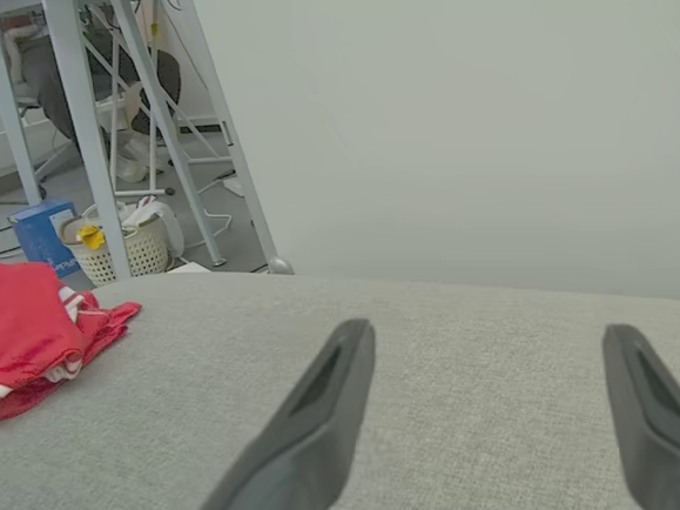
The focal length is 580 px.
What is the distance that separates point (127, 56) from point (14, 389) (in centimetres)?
217.0

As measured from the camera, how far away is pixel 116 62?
234.4 centimetres

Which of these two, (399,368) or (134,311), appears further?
(134,311)

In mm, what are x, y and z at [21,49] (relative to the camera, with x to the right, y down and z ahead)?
(-1024, -669, 2159)

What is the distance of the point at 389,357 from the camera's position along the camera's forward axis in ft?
1.200

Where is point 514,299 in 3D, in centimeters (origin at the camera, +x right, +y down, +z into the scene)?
(12.8, 3.2, 41.0)

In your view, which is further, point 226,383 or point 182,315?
point 182,315

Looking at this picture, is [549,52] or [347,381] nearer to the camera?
[347,381]

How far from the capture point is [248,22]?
71.6cm

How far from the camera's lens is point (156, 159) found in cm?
246.6

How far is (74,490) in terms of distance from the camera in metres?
0.334

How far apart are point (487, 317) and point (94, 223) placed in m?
1.417

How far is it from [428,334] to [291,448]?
0.310m

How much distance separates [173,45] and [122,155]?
1.537ft

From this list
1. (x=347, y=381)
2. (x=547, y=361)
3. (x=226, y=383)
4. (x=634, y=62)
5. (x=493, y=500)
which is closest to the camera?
(x=347, y=381)

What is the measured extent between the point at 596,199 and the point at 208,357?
38.6cm

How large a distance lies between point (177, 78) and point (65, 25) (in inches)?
55.31

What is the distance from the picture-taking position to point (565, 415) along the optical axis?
0.275m

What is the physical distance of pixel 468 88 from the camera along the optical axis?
1.902 feet

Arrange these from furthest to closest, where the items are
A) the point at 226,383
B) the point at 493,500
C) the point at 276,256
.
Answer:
1. the point at 276,256
2. the point at 226,383
3. the point at 493,500

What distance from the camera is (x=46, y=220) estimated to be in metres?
1.668

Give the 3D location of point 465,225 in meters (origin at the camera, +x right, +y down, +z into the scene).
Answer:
(0.144, -0.035, 0.658)

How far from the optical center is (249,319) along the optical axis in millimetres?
468
